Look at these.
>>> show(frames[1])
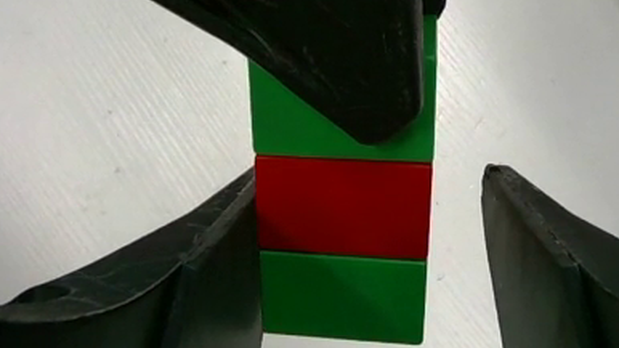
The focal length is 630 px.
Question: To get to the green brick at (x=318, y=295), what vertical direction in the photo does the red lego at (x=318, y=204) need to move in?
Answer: down

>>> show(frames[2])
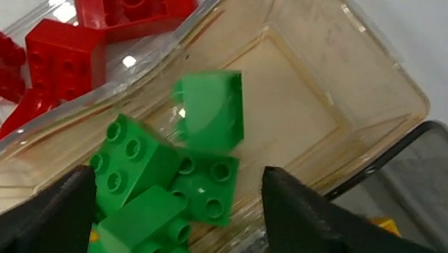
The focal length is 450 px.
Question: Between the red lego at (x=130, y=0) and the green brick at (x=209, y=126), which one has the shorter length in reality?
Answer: the green brick

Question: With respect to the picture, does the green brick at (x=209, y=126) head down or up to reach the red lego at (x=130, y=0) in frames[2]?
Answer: up

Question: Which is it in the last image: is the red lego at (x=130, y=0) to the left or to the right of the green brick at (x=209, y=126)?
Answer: left

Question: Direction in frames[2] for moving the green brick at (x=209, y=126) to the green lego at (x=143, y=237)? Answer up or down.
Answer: down

